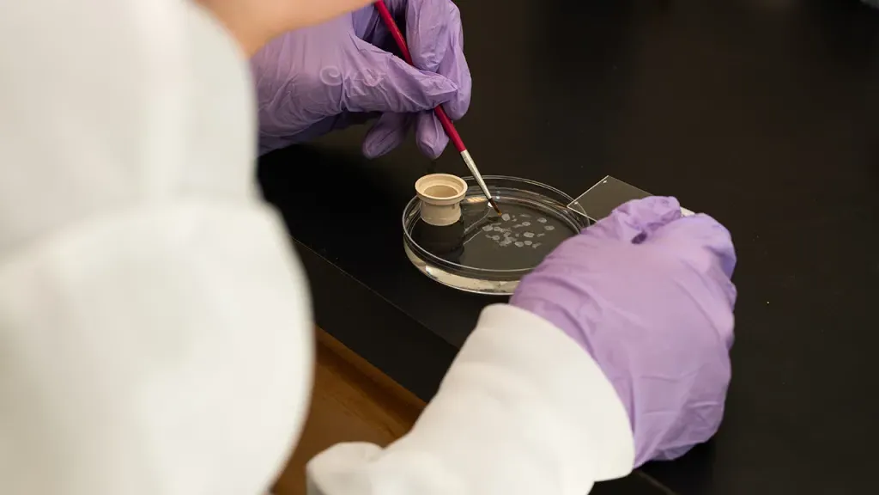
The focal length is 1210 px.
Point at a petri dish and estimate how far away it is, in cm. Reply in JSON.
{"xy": [492, 235], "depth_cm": 71.2}
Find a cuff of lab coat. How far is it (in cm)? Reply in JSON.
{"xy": [560, 383], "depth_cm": 51.3}
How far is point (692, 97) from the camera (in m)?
0.844
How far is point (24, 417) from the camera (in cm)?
38.0
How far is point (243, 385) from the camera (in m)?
0.402
